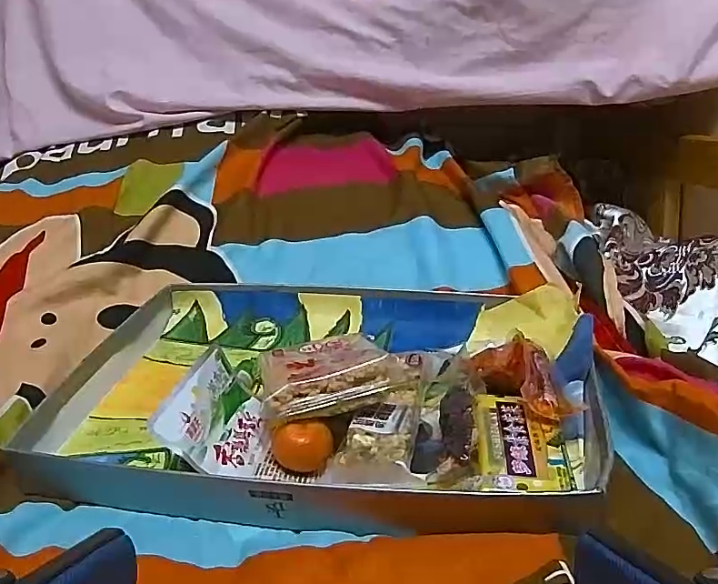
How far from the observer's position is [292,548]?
320 millimetres

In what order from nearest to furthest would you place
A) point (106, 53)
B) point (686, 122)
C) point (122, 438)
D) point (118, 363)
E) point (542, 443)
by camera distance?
1. point (542, 443)
2. point (122, 438)
3. point (118, 363)
4. point (686, 122)
5. point (106, 53)

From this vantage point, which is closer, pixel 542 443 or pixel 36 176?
pixel 542 443

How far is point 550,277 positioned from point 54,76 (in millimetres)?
712

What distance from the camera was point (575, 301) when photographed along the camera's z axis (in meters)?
0.504

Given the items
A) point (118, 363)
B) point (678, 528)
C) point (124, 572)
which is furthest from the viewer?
point (118, 363)

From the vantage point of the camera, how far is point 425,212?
64.5 centimetres

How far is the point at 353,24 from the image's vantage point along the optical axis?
0.753 m

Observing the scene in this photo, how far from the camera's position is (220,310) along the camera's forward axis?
0.580 metres

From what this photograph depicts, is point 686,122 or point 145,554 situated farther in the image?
point 686,122

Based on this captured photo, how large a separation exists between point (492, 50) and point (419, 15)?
0.091 metres

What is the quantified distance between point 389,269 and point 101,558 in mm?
512

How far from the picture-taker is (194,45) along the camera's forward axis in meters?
0.806

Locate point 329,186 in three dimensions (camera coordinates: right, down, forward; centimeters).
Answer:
(-3.0, -10.7, 68.2)

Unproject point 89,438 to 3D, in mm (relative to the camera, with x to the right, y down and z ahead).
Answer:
(-186, 98, 435)

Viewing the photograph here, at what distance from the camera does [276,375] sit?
394mm

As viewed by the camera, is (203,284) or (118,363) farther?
(203,284)

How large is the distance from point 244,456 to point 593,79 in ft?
1.845

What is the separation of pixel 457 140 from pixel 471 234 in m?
0.236

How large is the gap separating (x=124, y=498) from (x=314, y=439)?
11.8 centimetres

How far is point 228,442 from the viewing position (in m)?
0.377

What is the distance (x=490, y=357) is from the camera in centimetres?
43.1

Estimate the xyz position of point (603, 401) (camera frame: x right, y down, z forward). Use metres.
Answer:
(0.142, 0.061, 0.373)
